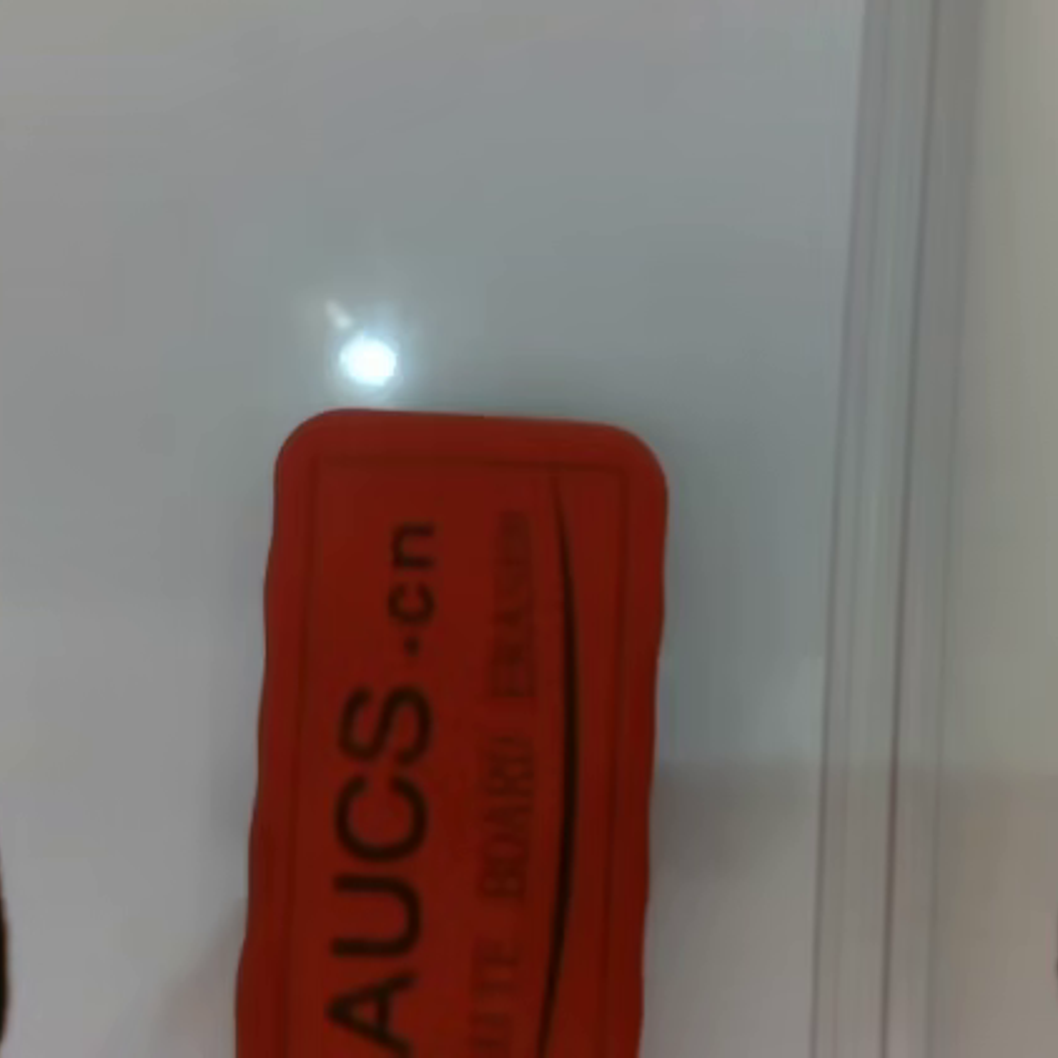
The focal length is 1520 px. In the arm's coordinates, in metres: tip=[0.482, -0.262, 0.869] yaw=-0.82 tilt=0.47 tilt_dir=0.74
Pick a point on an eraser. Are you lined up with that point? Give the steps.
Eraser: pixel (462, 710)
Going straight down, the gripper lands at: (479, 716)
Offset right in the image ~ -0.002 m
Offset up in the image ~ 0.001 m
Image right, in the arm's axes = (cos(yaw), sin(yaw)) = (cos(-0.82), sin(-0.82)) = (0.682, -0.731)
Image up, in the arm's axes = (-sin(yaw), cos(yaw)) = (0.731, 0.682)
Move = offset right * image right + offset up * image up = -0.002 * (0.682, -0.731) + 0.001 * (0.731, 0.682) = (-0.001, 0.002) m
Goal = tip + move = (0.482, -0.262) + (-0.001, 0.002) = (0.481, -0.260) m
Distance to move = sqrt((-0.001)**2 + 0.002**2) = 0.002 m
Lined up (within 0.02 m)? 0.002 < 0.02, so yes
